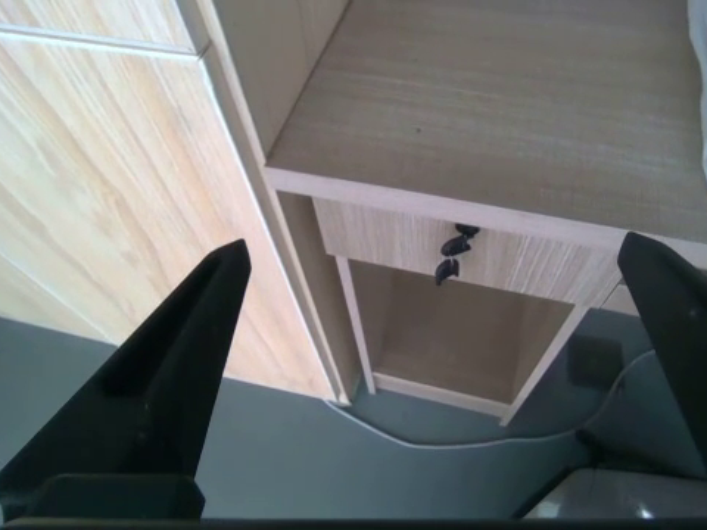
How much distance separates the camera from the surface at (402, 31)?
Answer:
Approx. 497 millimeters
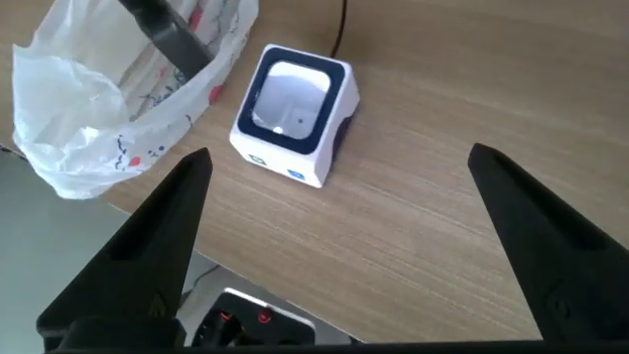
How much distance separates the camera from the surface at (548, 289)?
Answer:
Approx. 83 millimeters
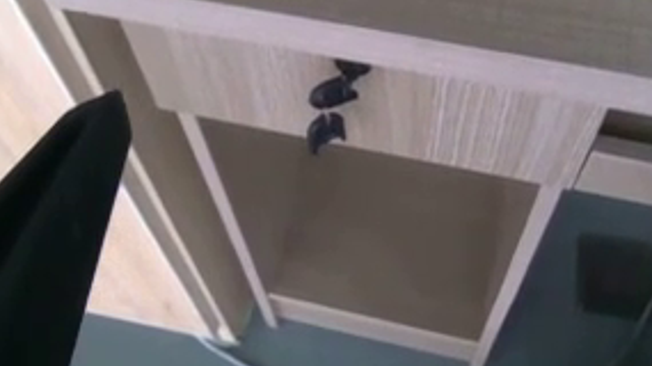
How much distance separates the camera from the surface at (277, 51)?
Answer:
Approx. 433 millimeters
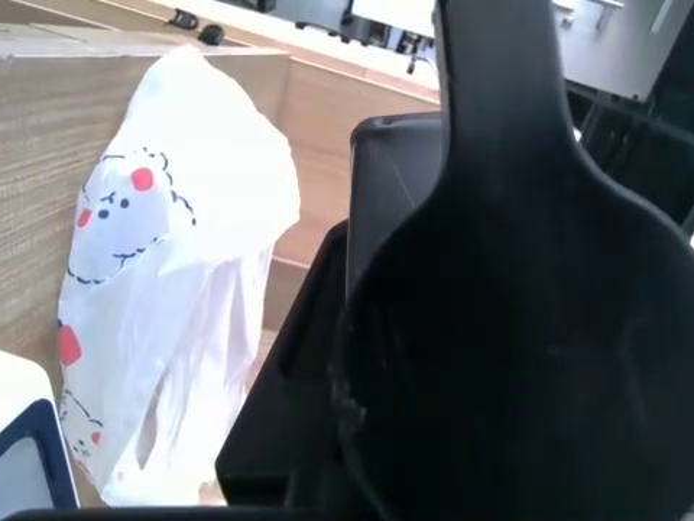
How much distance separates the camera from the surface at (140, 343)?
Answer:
Approx. 299 millimeters
